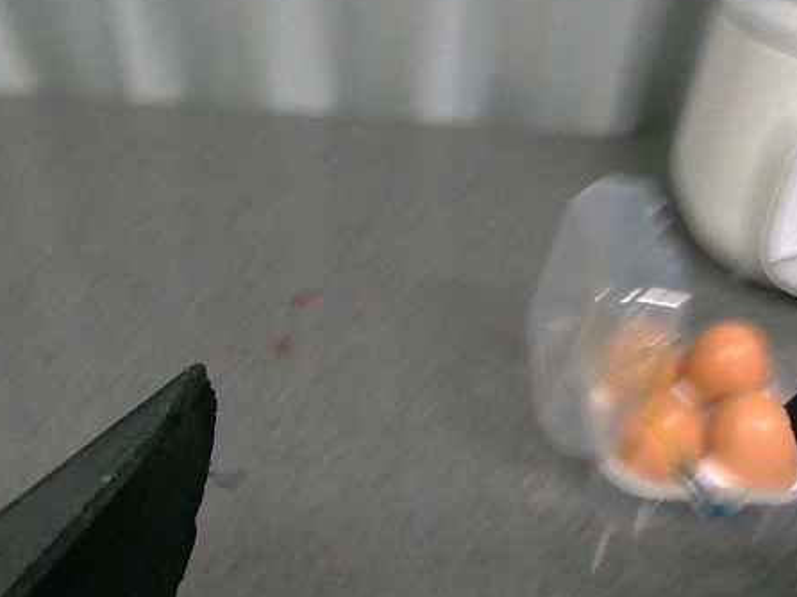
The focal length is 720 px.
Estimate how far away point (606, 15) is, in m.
0.643
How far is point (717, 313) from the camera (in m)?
0.464
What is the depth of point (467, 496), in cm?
33.6
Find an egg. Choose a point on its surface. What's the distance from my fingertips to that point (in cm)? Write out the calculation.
Where the fingertips would meet: pixel (499, 391), depth: about 10.2 cm
Egg: pixel (729, 356), depth: about 34.4 cm
Ahead = object depth - fingertip depth = 34.4 - 10.2 = 24.2 cm
Right of the fingertips: about 13.3 cm
Down from the fingertips: about 3.4 cm
Straight-line distance = sqrt(ahead^2 + right^2 + down^2) = sqrt(24.2^2 + 13.3^2 + 3.4^2) = 27.8 cm
